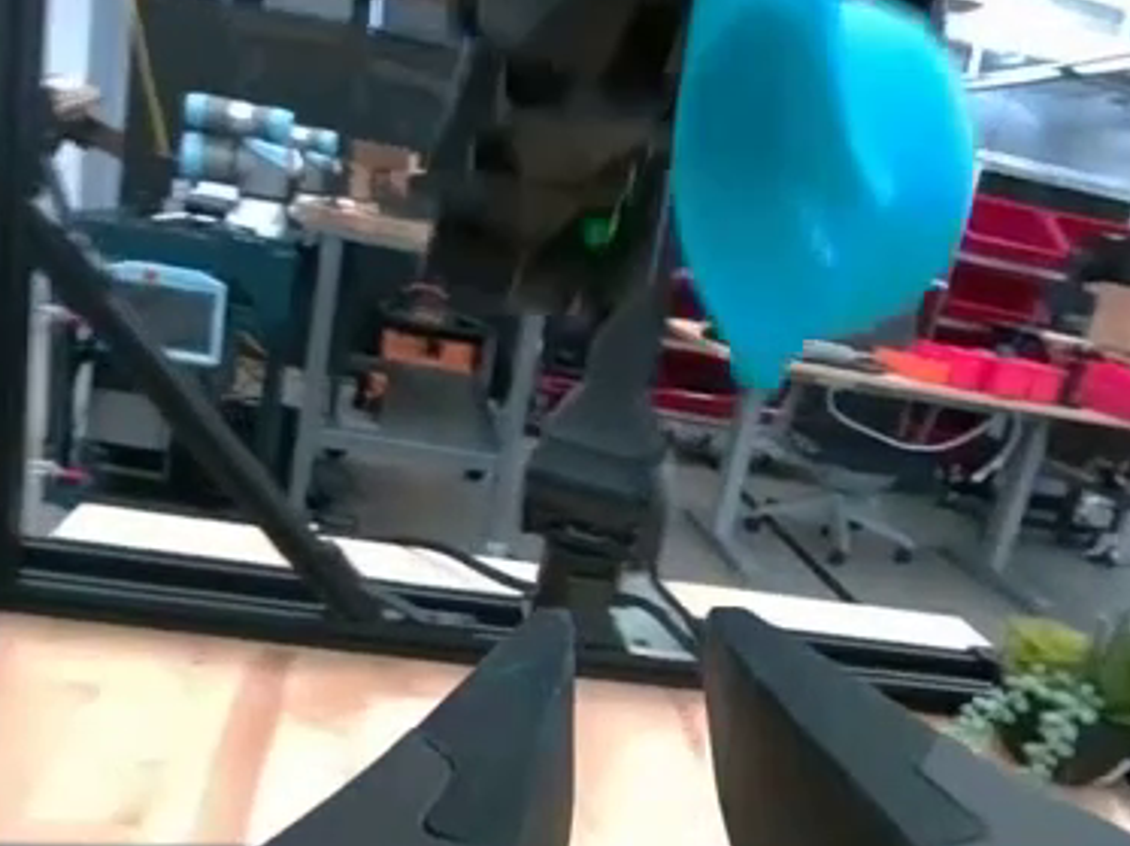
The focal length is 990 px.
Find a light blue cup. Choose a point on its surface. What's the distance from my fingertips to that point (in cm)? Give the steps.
Where the fingertips would meet: at (635, 646), depth: about 10.9 cm
Light blue cup: at (822, 156), depth: about 17.0 cm
Forward = object depth - fingertip depth = 17.0 - 10.9 = 6.1 cm
Right of the fingertips: about 3.9 cm
Down from the fingertips: about -7.5 cm
Straight-line distance = sqrt(forward^2 + right^2 + down^2) = sqrt(6.1^2 + 3.9^2 + (-7.5)^2) = 10.4 cm
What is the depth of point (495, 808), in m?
0.063
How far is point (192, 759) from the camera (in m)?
0.468
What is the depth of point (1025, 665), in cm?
60.5
